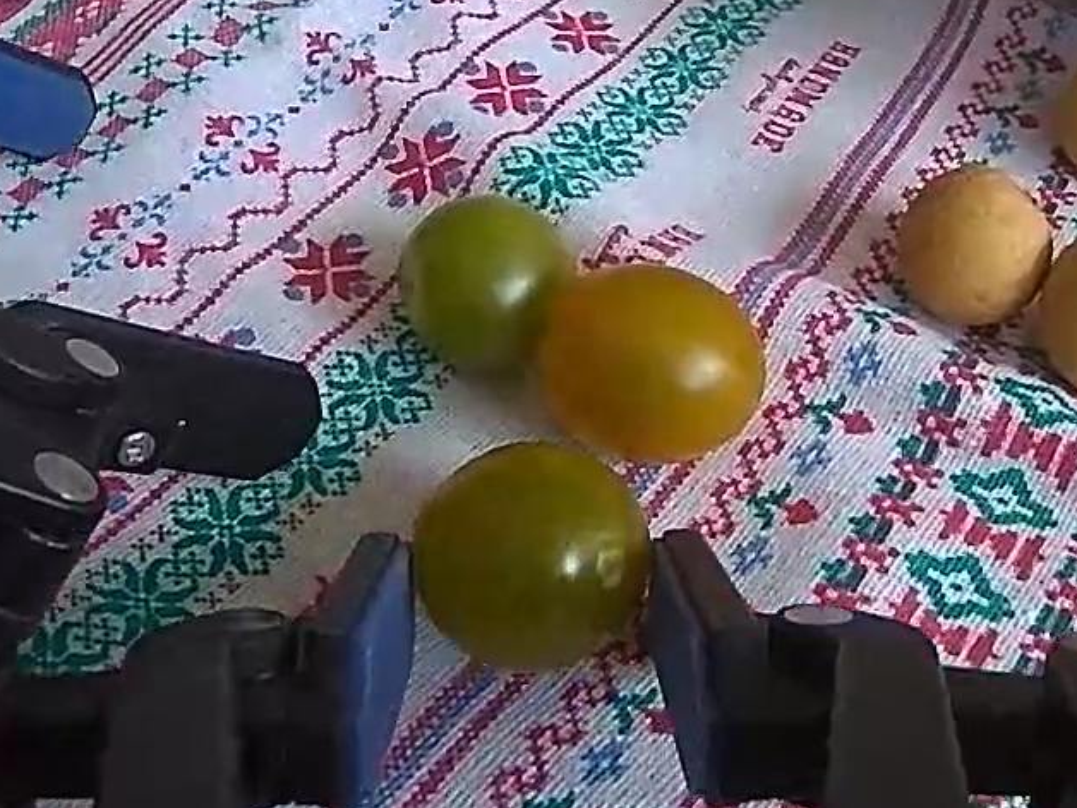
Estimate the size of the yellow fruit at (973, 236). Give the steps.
Physical size ≈ 2.5 cm
Opposite edges: (973, 167), (973, 325)
Apparent size = 325 − 167 = 158 px
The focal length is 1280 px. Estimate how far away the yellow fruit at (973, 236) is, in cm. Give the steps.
Depth = focal length × physical size ÷ apparent size = 1280 × 2.5 ÷ 158 = 20.3 cm
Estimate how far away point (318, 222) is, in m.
0.225
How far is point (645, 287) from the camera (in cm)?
17.9
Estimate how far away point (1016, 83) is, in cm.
24.7
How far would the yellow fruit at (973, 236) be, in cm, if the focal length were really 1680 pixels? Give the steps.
Depth = focal length × physical size ÷ apparent size = 1680 × 2.5 ÷ 158 = 26.6 cm
